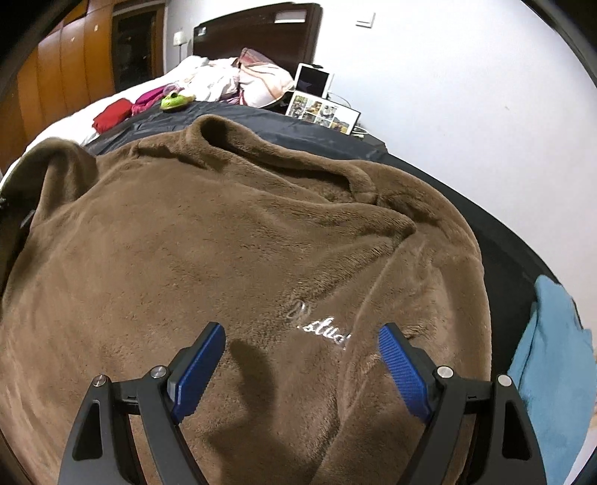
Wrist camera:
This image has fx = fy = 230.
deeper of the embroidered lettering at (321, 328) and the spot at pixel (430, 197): spot at pixel (430, 197)
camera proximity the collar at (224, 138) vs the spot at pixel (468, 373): spot at pixel (468, 373)
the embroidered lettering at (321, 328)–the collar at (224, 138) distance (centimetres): 21.8
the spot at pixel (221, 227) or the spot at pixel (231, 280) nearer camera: spot at pixel (231, 280)
